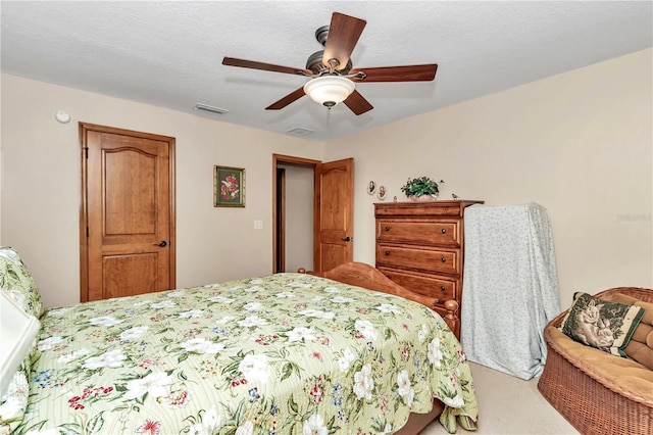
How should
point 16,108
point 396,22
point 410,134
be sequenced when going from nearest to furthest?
point 396,22, point 16,108, point 410,134

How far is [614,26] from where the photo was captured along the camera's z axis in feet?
6.59

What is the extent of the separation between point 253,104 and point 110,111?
4.67 feet

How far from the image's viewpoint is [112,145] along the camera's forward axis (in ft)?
10.7

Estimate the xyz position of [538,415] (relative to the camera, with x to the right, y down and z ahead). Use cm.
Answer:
(139, 129, 209)

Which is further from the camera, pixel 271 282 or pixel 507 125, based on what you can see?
pixel 507 125

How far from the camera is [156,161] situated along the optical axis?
3533 millimetres

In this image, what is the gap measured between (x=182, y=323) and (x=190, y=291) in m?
0.72

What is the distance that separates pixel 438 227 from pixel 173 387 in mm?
2608

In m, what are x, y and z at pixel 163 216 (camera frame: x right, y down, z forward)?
(-1.82, -0.01, 3.57)

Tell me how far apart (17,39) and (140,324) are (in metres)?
2.18

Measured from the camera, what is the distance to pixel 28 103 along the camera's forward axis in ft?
9.21

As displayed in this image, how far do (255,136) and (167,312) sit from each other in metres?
3.02

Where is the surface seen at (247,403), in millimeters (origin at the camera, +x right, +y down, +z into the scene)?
(-257, 604, 1034)

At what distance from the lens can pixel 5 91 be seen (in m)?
2.71

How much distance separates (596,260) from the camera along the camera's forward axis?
255 centimetres

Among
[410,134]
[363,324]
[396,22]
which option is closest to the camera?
[363,324]

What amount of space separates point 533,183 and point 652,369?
158cm

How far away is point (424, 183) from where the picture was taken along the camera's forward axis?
333 cm

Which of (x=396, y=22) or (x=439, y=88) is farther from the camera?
(x=439, y=88)

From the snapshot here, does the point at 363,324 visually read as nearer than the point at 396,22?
Yes

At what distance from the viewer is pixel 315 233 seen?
499 cm

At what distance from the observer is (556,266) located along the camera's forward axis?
2.75 m
